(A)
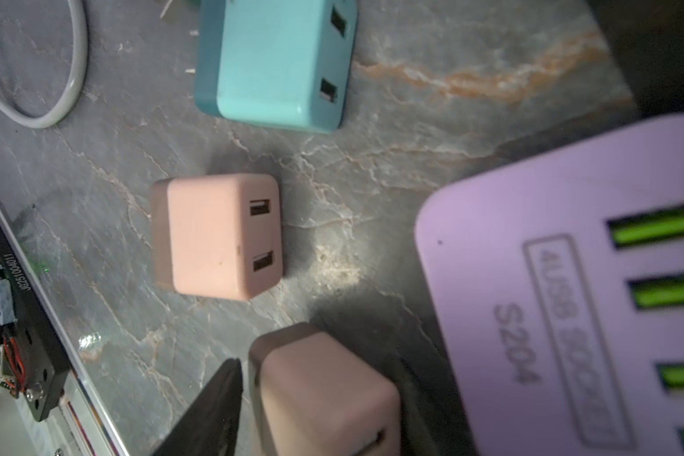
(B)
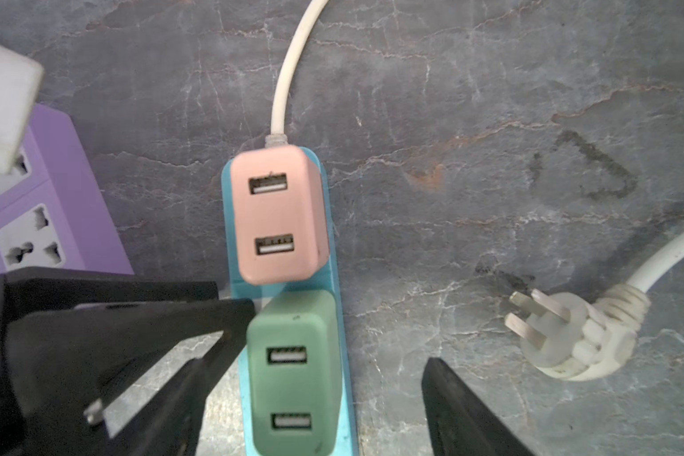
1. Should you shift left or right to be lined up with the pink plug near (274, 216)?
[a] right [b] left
[b] left
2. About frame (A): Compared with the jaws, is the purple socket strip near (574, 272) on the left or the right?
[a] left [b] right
[b] right
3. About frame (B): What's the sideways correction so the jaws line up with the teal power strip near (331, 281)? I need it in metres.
right: 0.010 meters
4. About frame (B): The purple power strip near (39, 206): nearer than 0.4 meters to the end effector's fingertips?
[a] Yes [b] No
[a] Yes
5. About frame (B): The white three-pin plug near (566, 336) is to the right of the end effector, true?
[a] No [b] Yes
[b] Yes
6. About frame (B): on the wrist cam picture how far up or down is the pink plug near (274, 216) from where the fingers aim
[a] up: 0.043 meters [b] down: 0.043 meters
[a] up: 0.043 meters
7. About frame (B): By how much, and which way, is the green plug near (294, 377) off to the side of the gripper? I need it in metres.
left: 0.005 meters
